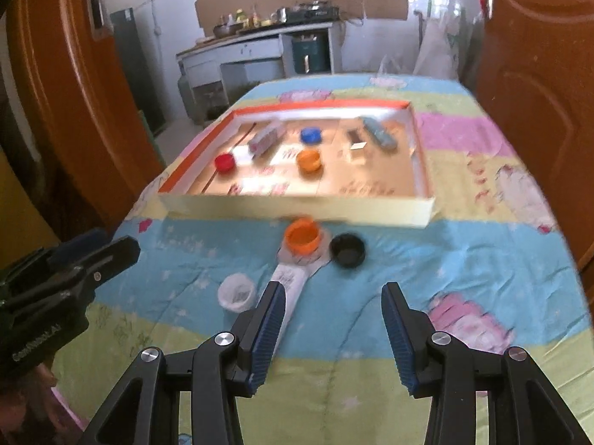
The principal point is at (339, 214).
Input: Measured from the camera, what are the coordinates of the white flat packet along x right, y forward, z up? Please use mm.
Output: (-33, 193, -47)
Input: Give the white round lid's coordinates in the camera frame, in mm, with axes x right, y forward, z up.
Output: (-78, 194, -56)
